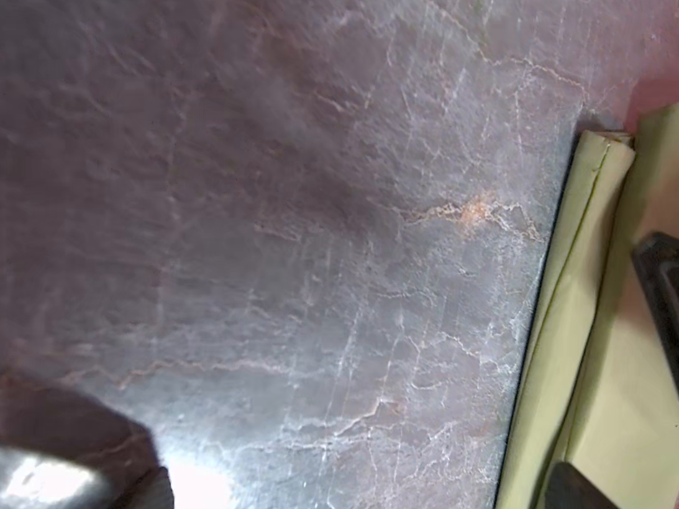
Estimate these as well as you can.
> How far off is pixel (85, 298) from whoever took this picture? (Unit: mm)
84 mm or so.
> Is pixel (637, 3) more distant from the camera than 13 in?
nope
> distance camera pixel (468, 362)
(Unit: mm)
The camera is 172 mm from pixel (468, 362).
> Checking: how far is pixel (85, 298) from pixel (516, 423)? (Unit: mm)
About 194 mm, straight-line.
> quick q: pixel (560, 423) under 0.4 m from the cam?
yep
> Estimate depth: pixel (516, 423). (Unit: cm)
Somewhere near 20.3 cm.
